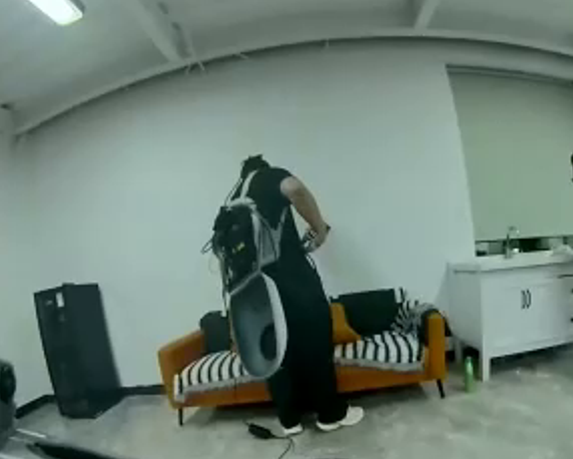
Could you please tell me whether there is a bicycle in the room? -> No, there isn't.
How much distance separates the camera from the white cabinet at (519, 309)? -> 1.58 m
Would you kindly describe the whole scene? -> A person dressed in dark clothing and white shoes stands with their back to the camera in front of an orange sofa with striped black-and-white covers. A tall black cabinet-like object stands to the left, and a white cabinet with a counter and tap is on the right. The walls are pale, the floor is grey, and a ceiling light is on at the upper left.
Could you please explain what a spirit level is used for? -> A spirit level is used to check whether a surface is perfectly horizontal or vertical.
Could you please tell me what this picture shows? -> A person in dark clothes, wearing a backpack-like rig with cables, stands facing an orange sofa in a plain, light-walled room.
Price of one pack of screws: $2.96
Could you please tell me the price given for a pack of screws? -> $2.96
